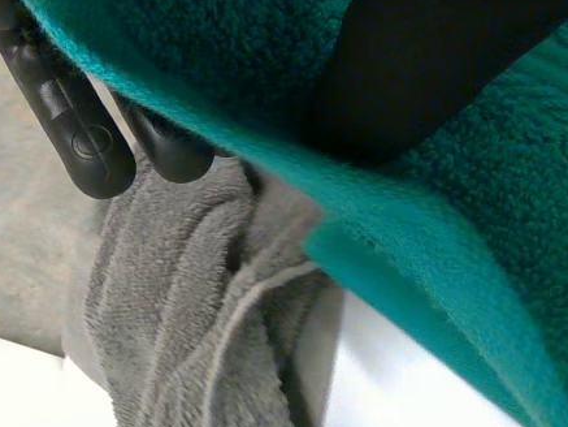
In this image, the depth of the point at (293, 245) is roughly 9 inches.
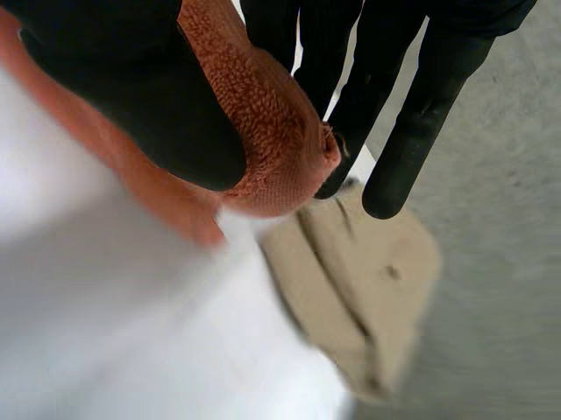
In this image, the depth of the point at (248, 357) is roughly 12 inches.
